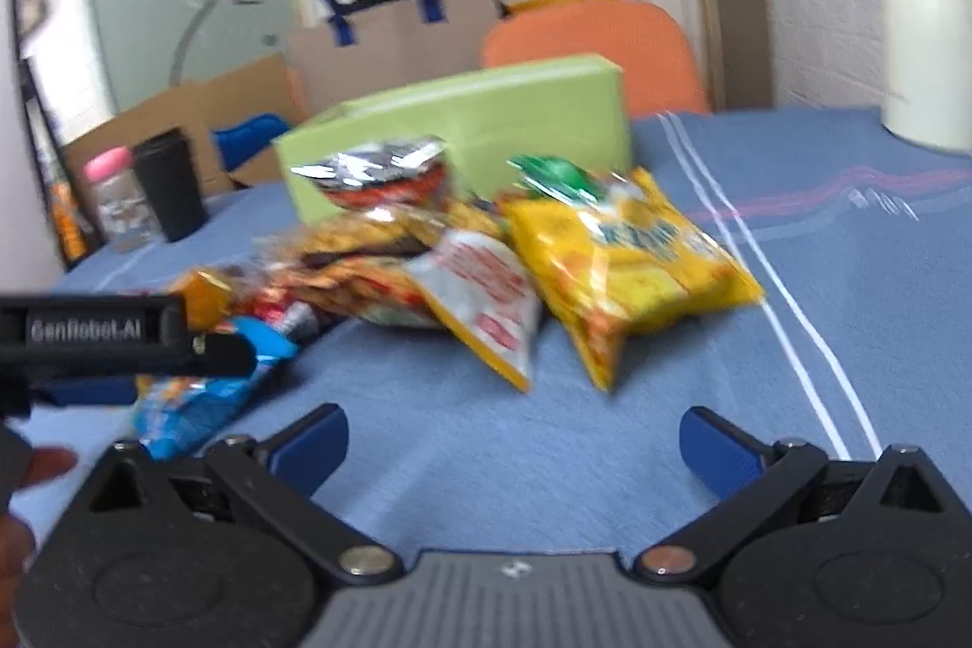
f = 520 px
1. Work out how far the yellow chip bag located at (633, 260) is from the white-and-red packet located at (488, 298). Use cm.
Roughly 6.4 cm.
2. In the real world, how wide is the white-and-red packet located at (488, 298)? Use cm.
Roughly 6.4 cm.
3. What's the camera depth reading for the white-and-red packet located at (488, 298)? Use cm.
Roughly 22.3 cm.
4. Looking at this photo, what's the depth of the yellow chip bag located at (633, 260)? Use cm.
Roughly 21.1 cm.
